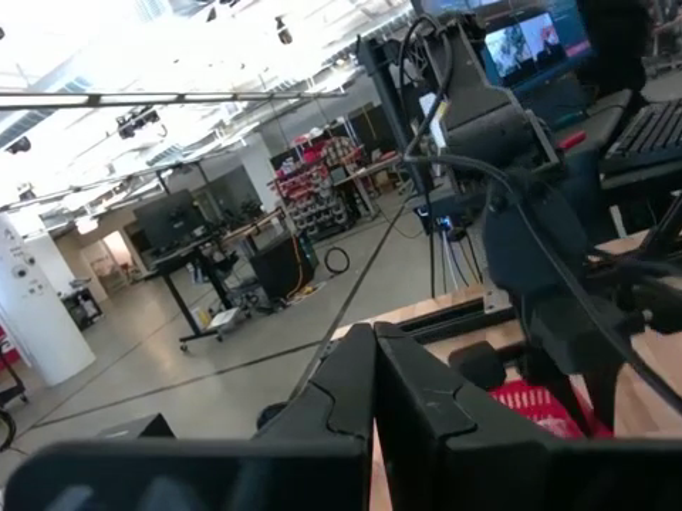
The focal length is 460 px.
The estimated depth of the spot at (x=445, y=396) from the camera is 2.7 inches.
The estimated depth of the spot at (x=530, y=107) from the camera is 45.3 inches.
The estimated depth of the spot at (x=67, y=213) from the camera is 210.0 inches.
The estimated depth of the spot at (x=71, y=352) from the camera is 197.7 inches.
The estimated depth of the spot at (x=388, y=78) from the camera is 44.0 inches.
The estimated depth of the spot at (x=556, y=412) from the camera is 16.9 inches.
